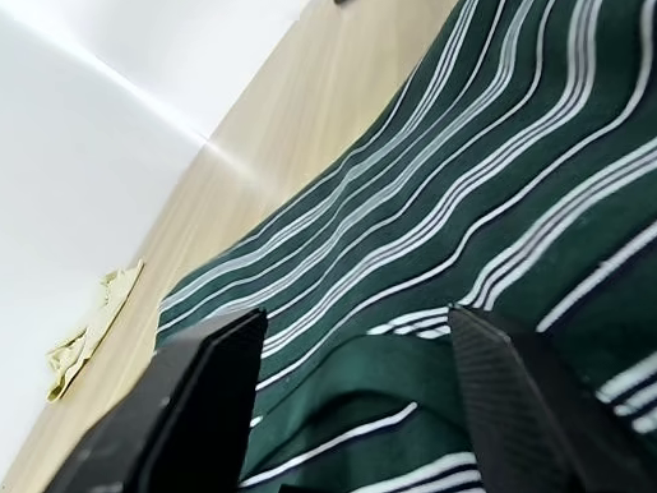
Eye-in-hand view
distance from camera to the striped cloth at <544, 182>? 11.6 centimetres from the camera.
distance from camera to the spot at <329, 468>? 11.2 centimetres from the camera.
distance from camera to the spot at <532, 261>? 10.3 centimetres from the camera.
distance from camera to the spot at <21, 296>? 58.4 centimetres from the camera.
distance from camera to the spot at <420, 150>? 18.0 centimetres from the camera.
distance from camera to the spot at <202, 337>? 7.4 centimetres from the camera.
